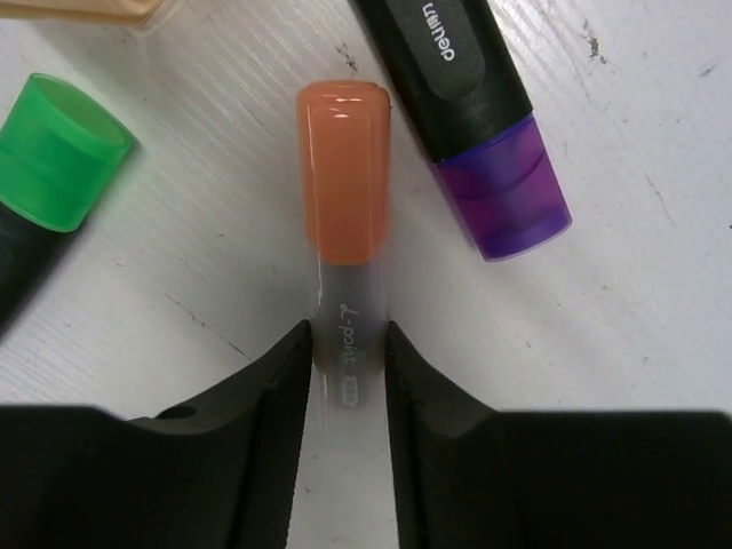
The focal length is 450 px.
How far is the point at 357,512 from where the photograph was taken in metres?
0.191

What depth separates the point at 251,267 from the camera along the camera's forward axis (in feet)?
0.461

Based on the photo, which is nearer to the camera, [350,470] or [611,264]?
[611,264]

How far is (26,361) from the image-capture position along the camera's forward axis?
6.25 inches

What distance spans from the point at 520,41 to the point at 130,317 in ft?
0.471

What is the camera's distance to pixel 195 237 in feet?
0.447

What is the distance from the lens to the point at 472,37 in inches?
3.93

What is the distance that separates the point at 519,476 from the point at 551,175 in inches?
3.94

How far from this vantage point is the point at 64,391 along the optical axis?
16.5 centimetres

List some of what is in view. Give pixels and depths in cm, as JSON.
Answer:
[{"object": "pen", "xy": [344, 189], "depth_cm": 10.9}]

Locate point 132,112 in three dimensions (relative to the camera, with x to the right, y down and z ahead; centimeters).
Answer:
(-6.4, -4.6, 12.1)

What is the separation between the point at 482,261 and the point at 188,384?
0.112m

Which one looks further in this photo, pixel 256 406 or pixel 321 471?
pixel 321 471

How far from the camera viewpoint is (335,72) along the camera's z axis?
115 mm

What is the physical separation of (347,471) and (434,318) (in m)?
0.078

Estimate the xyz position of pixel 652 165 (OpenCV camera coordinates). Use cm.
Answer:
(8.0, -3.2, 12.4)

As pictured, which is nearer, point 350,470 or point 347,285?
point 347,285

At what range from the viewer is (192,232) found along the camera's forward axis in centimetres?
13.6
